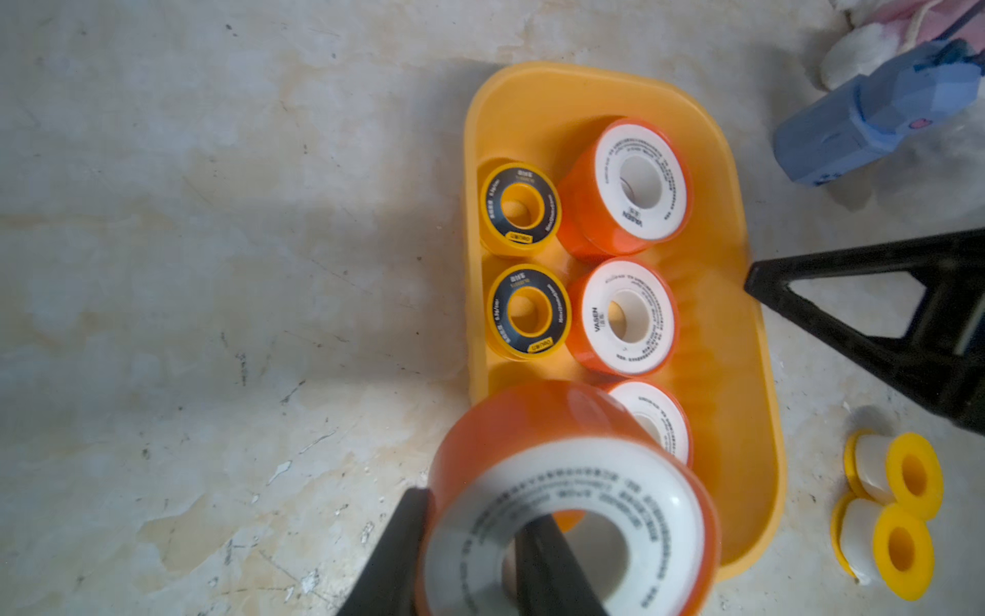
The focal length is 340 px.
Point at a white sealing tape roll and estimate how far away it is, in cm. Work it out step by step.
Pixel: (651, 405)
Endpoints: (626, 381), (690, 445)
Apparent size = √((690 − 626)² + (445 − 381)²) = 91 px
True size ≈ 5.5 cm
Distance = focal length × true size / apparent size = 340 × 5.5 / 91 = 20.5 cm
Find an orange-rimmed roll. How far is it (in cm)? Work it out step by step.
Pixel: (545, 450)
Endpoints: (432, 498), (710, 498)
Apparent size = 710 − 432 = 278 px
True size ≈ 5.9 cm
Distance = focal length × true size / apparent size = 340 × 5.9 / 278 = 7.2 cm
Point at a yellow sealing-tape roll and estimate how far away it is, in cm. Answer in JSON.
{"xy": [521, 204], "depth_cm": 21.4}
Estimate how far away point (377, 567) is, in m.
0.065
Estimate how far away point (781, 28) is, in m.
0.339
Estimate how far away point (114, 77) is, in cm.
19.5
